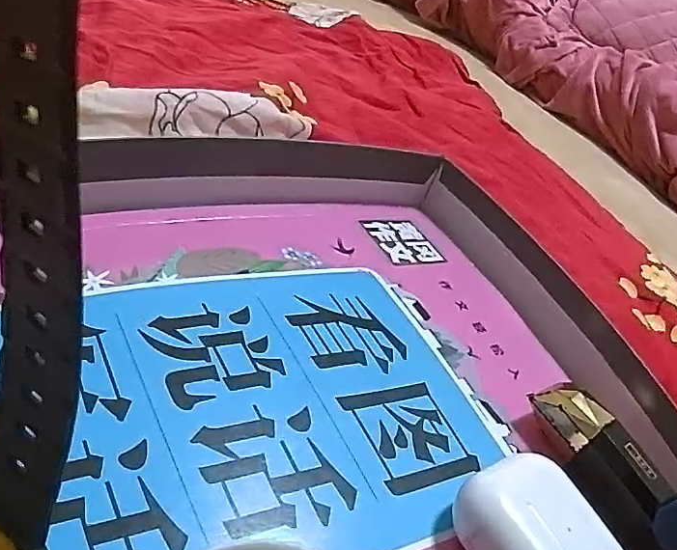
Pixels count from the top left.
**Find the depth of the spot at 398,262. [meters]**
Depth: 0.261 m.

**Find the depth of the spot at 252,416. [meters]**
Depth: 0.165 m.

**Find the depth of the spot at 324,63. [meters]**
Depth: 0.497 m.

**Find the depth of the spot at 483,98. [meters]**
Depth: 0.577 m.

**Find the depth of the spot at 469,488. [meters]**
Depth: 0.152 m.

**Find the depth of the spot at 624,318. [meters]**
Depth: 0.311 m.

